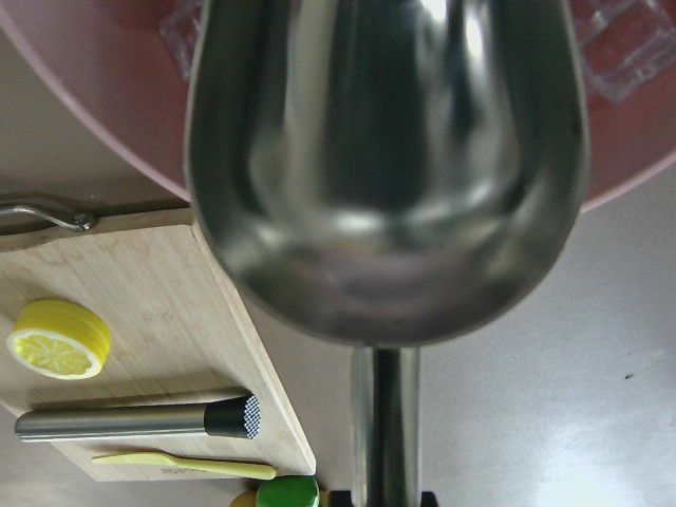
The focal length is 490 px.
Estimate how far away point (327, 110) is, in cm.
8.9
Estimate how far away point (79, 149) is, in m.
0.253
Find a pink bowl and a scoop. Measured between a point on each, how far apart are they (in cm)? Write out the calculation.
Pink bowl: at (97, 52), depth ≈ 13.3 cm
Scoop: at (388, 150), depth ≈ 9.0 cm
Offset across the image ≈ 8.3 cm
Depth offset = 13.3 - 9.0 = 4.3 cm
Distance = √(offset across the image² + depth offset²) = √(8.3² + 4.3²) = 9.3 cm
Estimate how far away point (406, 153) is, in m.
0.091
